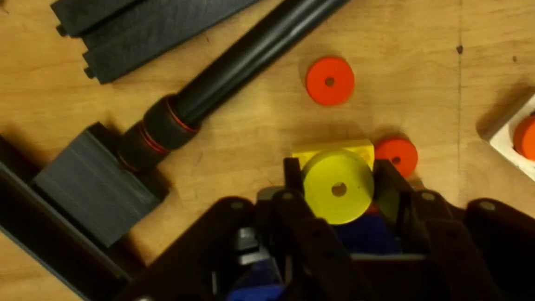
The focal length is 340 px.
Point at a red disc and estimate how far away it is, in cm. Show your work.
Pixel: (329, 78)
Opposite edges: (330, 56), (330, 105)
Size in pixels = 105 - 56 = 49 px
Physical size: about 3.6 cm
Depth = focal length * physical size / size in pixels = 340 * 3.6 / 49 = 25.0 cm
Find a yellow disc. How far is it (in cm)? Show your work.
Pixel: (337, 179)
Opposite edges: (335, 150), (342, 223)
Size in pixels = sqrt((342 - 335)^2 + (223 - 150)^2) = 73 px
Physical size: about 3.7 cm
Depth = focal length * physical size / size in pixels = 340 * 3.7 / 73 = 17.2 cm
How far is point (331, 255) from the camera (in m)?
0.088
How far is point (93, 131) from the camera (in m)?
0.256
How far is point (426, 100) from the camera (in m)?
0.268
